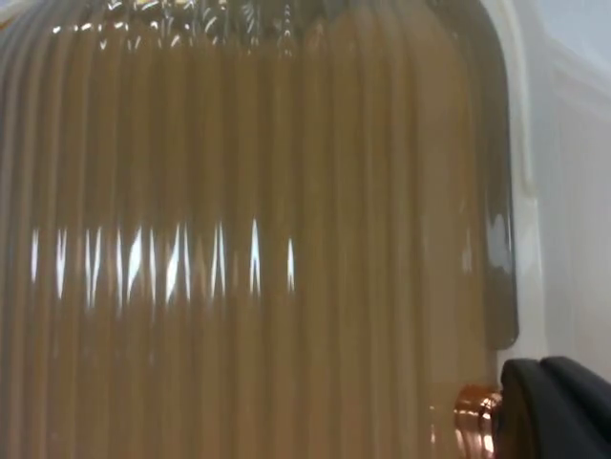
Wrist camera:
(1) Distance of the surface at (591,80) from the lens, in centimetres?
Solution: 27.5 cm
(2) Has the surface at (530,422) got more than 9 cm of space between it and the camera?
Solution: yes
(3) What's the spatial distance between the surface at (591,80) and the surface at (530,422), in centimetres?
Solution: 21.1 cm
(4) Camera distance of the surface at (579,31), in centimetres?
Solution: 28.2 cm
